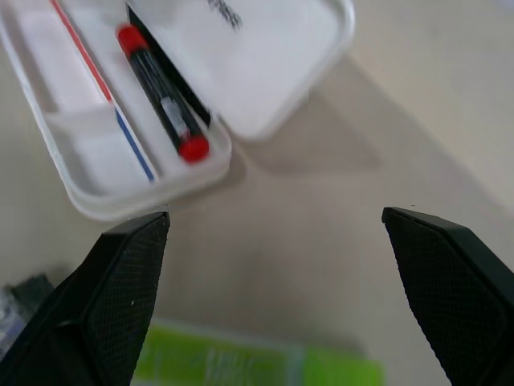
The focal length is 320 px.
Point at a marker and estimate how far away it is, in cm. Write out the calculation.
Pixel: (179, 122)
Edges: (149, 99), (173, 86)
Span in pixels = √((173 - 149)² + (99 - 86)²) = 27 px
Actual span ≈ 1.7 cm
Distance = focal length × actual span / span in pixels = 320 × 1.7 / 27 = 20.1 cm
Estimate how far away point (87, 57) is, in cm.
21.1
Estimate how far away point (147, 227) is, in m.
0.09
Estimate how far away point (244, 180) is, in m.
0.20
